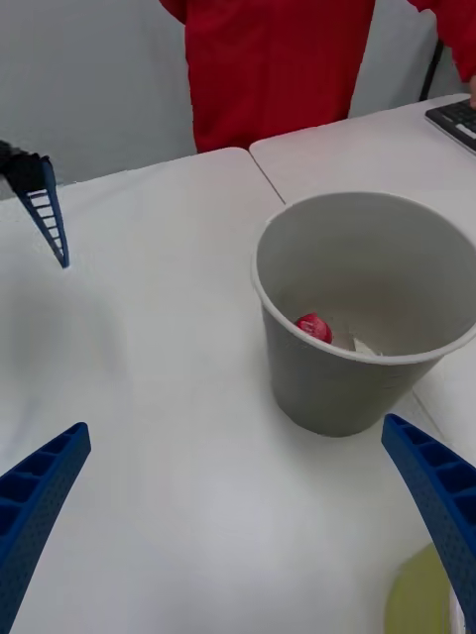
The gray bin at (362, 318) is how far from the camera? No need to be exact.
Answer:
I'd estimate 514 mm.
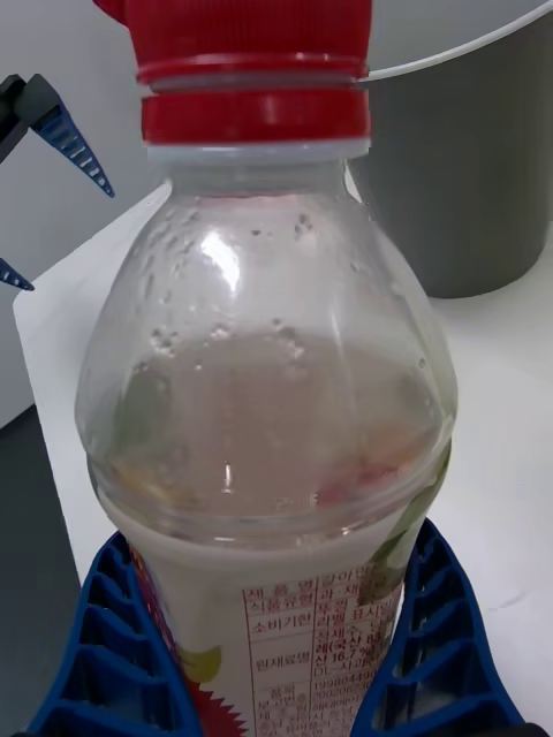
The surface at (57, 592) is how far from the camera? No need to be exact.
Answer:
I'd estimate 1327 mm.
